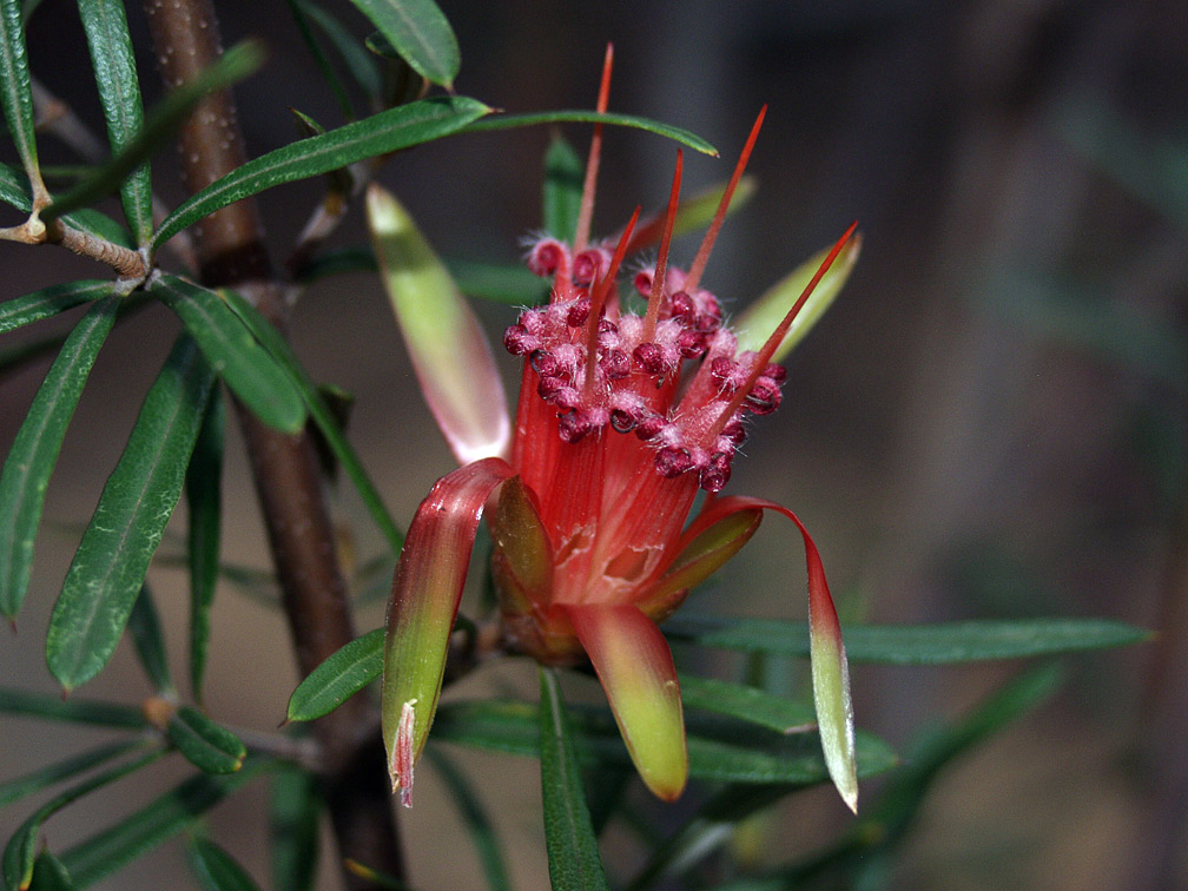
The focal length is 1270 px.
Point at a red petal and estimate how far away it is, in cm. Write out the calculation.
Pixel: (429, 607)
Edges: (394, 787), (467, 464)
Size in pixels = sqrt((467 - 394)^2 + (787 - 464)^2) = 331 px
Physical size ≈ 1.9 cm
Distance from the camera = focal length * physical size / size in pixels = 1270 * 1.9 / 331 = 7.3 cm
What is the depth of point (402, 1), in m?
0.072
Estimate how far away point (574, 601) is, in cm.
8.5
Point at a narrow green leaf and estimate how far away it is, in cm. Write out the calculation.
Pixel: (917, 638)
Edges: (664, 627), (1149, 638)
Size in pixels = sqrt((1149 - 664)^2 + (638 - 627)^2) = 485 px
Physical size ≈ 3.7 cm
Distance from the camera = focal length * physical size / size in pixels = 1270 * 3.7 / 485 = 9.7 cm
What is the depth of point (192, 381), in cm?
7.9
